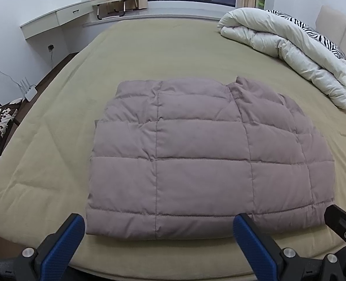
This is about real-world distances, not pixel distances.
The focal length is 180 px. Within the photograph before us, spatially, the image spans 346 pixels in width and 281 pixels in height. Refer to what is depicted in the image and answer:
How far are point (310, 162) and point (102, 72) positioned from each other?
703 millimetres

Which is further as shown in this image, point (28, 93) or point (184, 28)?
point (28, 93)

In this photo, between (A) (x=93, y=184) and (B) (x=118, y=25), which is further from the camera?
(B) (x=118, y=25)

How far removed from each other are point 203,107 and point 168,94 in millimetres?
79

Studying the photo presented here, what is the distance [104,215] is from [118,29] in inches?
54.73

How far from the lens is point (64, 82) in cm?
58.8

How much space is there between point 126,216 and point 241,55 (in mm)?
904

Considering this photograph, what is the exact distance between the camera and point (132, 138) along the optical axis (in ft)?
0.948

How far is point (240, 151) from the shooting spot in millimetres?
260

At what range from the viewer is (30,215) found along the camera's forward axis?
0.247m

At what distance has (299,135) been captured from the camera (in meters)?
0.309

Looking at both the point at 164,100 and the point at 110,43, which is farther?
the point at 110,43

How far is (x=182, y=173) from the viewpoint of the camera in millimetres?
251

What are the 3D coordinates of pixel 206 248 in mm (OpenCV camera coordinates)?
(56, 164, 241)

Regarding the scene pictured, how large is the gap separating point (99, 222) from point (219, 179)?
180 mm

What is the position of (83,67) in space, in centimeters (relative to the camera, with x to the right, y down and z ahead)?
(-38.2, -33.4, 67.6)

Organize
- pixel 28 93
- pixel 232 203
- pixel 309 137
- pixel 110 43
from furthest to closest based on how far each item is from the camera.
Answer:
pixel 28 93
pixel 110 43
pixel 309 137
pixel 232 203

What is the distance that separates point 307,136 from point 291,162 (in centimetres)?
10.3

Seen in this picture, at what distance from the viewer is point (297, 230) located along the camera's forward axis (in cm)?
24.9

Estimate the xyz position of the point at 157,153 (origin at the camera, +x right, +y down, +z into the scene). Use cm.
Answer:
(-2.3, 1.9, 27.2)

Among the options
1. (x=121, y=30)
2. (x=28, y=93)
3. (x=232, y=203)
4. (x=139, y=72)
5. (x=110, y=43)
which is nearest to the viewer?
(x=232, y=203)

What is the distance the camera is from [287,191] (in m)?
0.235

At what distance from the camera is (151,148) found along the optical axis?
10.94 inches
